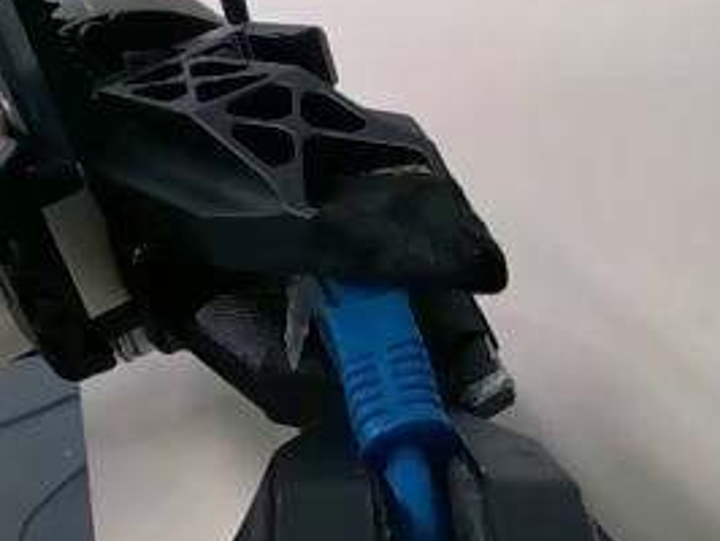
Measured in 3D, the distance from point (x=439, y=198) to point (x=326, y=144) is 22 mm.
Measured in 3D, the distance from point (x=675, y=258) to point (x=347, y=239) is 175 mm.
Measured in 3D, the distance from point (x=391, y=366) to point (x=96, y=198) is 83 mm.
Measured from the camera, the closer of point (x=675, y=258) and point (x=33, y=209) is point (x=33, y=209).
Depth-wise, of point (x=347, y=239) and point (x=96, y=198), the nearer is point (x=347, y=239).
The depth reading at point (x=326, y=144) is 119 mm.
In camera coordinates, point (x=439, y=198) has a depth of 102 mm.
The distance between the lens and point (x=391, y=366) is 88 mm.
